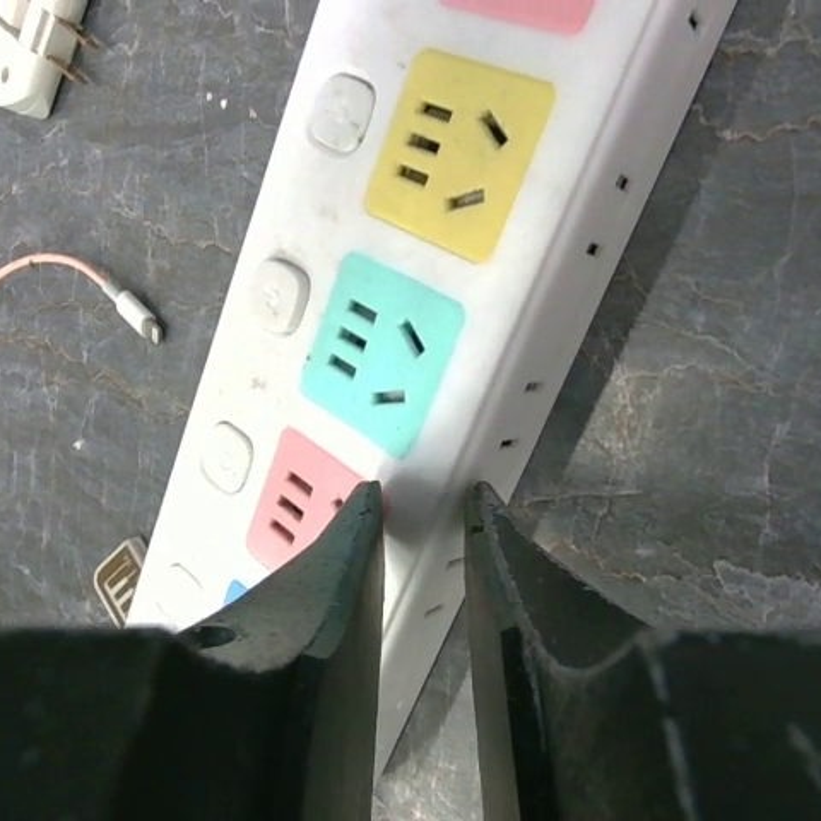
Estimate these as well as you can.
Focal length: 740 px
After the white USB block at [17, 35] and the white socket strip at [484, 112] trade places, the white socket strip ends up on which side of where it started in the image, right or left? Answer: Left
If the two objects switched spots, which would shift right in the camera's view, the white USB block at [17, 35] or the white socket strip? Answer: The white USB block
With depth measured from the camera, does `depth(the white socket strip) > depth(the white USB block at [17, 35])` hold? Answer: No
